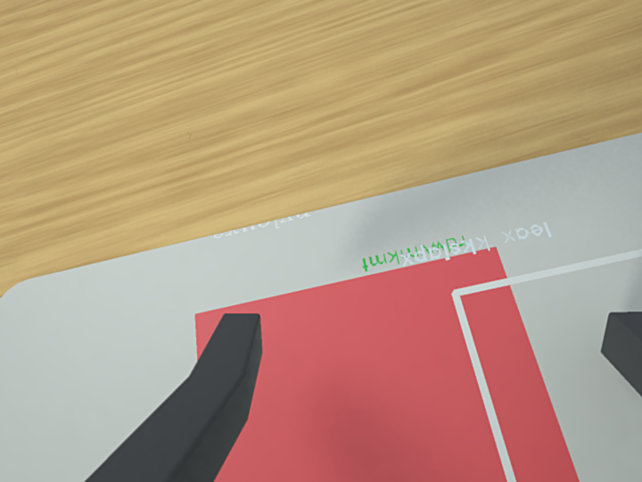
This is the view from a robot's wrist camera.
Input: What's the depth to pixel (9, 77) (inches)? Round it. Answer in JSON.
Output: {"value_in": 9}
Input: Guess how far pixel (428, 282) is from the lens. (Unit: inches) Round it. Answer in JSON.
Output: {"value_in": 6}
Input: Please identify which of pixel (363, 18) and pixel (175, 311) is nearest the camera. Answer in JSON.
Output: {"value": "pixel (175, 311)"}
